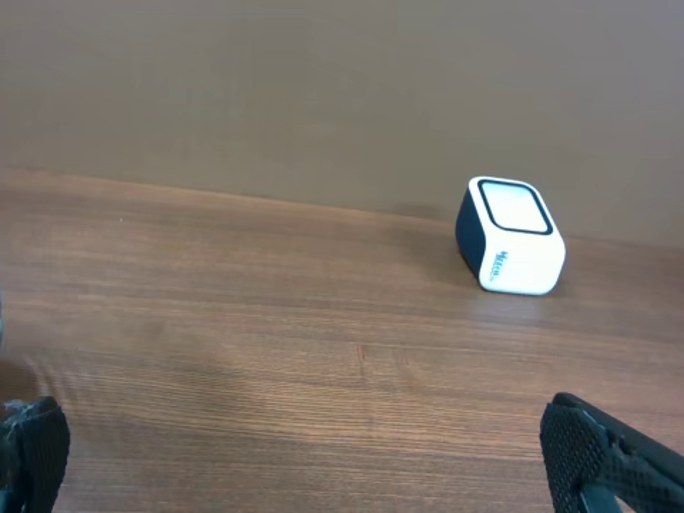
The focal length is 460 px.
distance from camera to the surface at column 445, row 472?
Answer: about 298 millimeters
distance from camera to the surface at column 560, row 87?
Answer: about 582 millimeters
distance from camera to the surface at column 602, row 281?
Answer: about 580 millimeters
